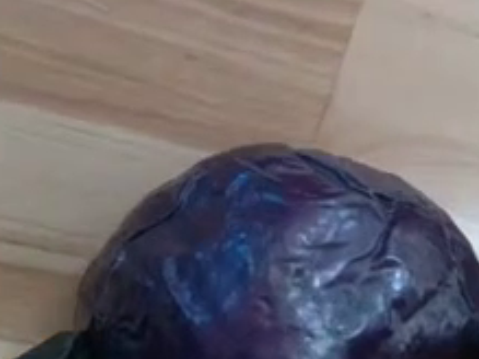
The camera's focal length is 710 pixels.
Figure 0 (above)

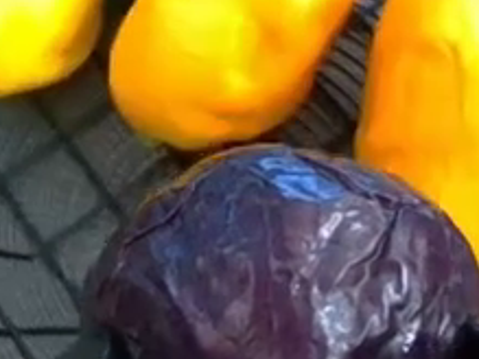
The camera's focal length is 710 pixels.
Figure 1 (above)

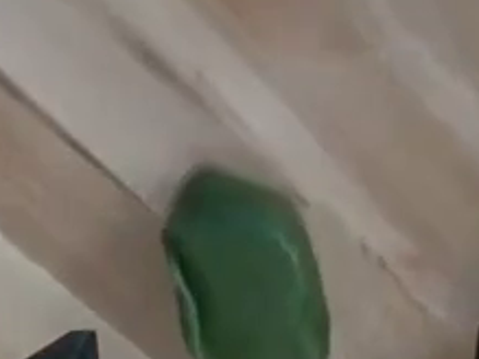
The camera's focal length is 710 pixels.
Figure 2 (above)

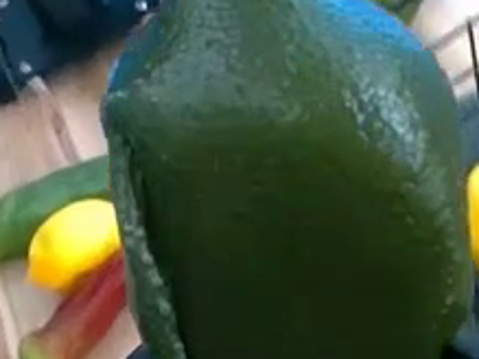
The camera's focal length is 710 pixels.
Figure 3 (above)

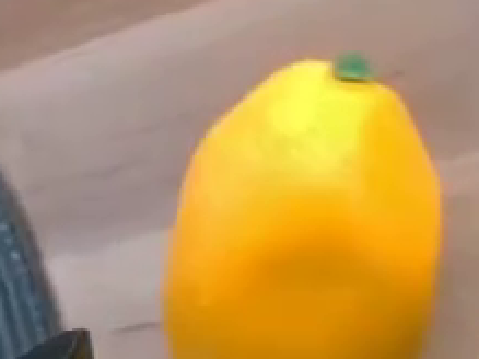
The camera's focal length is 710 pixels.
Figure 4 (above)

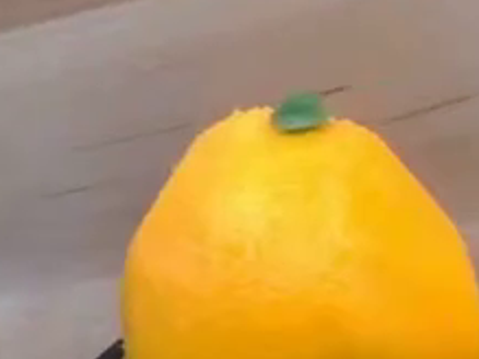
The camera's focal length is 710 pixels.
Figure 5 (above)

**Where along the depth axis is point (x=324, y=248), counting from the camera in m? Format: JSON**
{"value_m": 0.074}

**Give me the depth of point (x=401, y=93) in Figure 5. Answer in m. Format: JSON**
{"value_m": 0.115}

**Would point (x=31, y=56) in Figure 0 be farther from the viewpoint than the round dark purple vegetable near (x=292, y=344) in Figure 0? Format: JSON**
{"value": true}

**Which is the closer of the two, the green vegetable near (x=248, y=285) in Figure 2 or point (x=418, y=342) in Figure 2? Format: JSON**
{"value": "green vegetable near (x=248, y=285) in Figure 2"}

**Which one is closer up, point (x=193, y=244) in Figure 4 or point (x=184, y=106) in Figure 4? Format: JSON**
{"value": "point (x=193, y=244) in Figure 4"}

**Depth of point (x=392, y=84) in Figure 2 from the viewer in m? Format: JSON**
{"value_m": 0.227}

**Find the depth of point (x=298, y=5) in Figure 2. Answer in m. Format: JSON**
{"value_m": 0.217}

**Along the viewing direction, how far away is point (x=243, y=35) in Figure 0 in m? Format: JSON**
{"value_m": 0.129}

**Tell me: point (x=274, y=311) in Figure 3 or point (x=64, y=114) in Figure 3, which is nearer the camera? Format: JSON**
{"value": "point (x=274, y=311) in Figure 3"}

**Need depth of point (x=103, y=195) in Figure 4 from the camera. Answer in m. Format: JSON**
{"value_m": 0.165}

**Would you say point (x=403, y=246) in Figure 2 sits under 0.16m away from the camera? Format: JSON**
{"value": false}

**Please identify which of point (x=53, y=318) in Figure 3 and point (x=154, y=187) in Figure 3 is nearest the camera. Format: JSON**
{"value": "point (x=154, y=187) in Figure 3"}

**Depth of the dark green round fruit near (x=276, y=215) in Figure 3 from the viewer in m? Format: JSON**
{"value_m": 0.079}

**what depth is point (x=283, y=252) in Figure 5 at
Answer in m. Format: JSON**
{"value_m": 0.074}

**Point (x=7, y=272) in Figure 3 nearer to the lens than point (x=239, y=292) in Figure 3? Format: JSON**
{"value": false}

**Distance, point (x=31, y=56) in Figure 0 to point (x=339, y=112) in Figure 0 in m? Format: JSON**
{"value_m": 0.058}

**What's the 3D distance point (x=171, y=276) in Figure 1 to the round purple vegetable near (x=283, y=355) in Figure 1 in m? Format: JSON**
{"value_m": 0.019}

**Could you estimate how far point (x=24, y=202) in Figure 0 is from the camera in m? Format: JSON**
{"value_m": 0.126}

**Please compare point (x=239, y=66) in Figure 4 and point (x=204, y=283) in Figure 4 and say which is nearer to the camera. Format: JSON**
{"value": "point (x=204, y=283) in Figure 4"}

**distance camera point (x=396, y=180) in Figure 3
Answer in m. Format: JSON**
{"value_m": 0.077}

